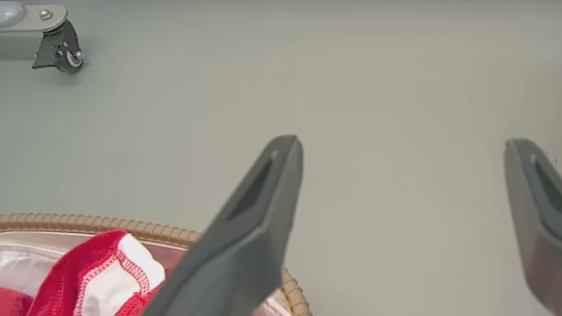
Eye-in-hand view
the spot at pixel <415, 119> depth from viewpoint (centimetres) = 54.4
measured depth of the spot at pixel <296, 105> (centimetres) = 59.8
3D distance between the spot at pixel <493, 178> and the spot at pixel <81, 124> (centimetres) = 48.3
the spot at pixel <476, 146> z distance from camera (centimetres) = 50.6
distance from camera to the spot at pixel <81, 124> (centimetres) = 66.3
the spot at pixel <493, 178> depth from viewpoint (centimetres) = 48.1
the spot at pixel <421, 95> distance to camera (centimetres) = 56.0
